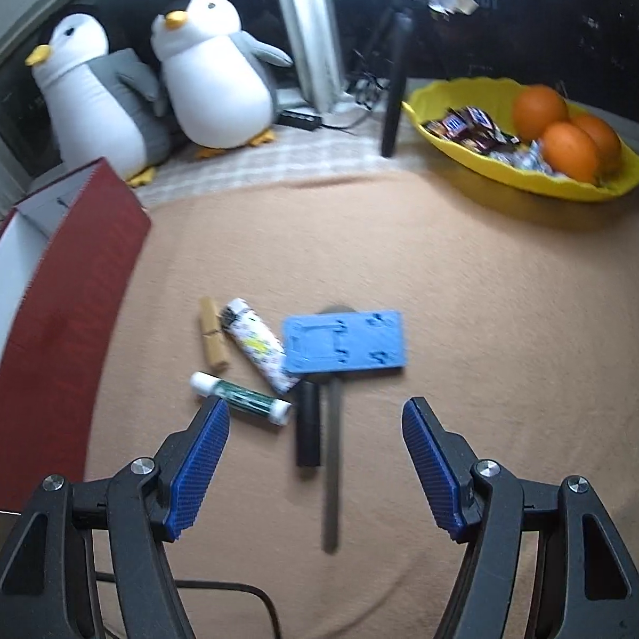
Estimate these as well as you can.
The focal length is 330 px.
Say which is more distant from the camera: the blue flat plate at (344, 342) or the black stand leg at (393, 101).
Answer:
black stand leg
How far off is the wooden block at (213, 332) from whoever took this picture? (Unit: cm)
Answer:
23.1
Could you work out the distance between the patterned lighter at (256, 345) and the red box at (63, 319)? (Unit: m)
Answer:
0.159
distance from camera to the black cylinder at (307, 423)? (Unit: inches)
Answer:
7.4
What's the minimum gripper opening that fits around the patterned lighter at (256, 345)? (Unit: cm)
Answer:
2.4
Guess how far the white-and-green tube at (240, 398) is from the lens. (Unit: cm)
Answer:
20.1
